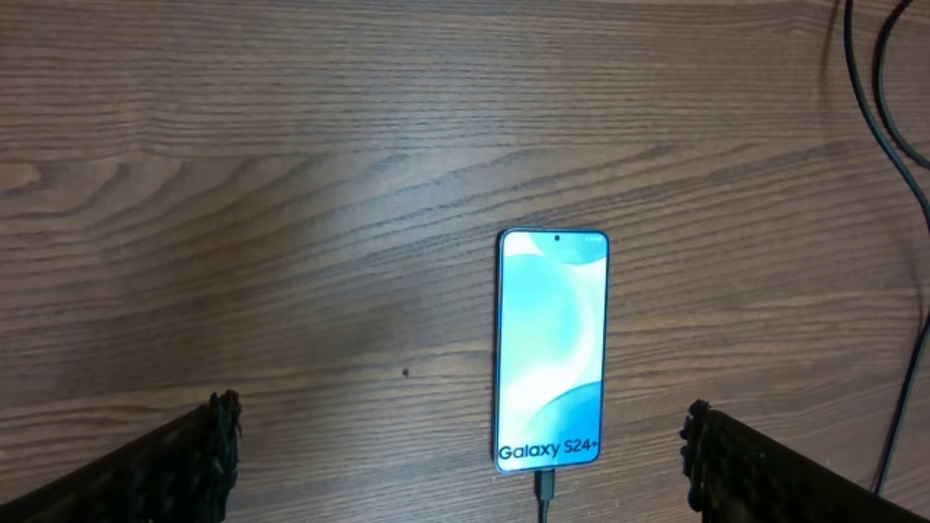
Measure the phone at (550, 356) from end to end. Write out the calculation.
Actual size: about 15.7 cm
Opposite edges: (548, 468), (554, 230)
Size in pixels = sqrt((554 - 548)^2 + (468 - 230)^2) = 238 px
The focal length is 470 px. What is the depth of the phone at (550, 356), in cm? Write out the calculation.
Distance = focal length * actual size / size in pixels = 470 * 15.7 / 238 = 31.0 cm
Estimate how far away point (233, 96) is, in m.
0.26
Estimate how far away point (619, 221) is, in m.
0.32
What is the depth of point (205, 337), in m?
0.26
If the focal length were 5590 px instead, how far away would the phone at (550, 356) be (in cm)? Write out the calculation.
Distance = focal length * actual size / size in pixels = 5590 * 15.7 / 238 = 368.8 cm
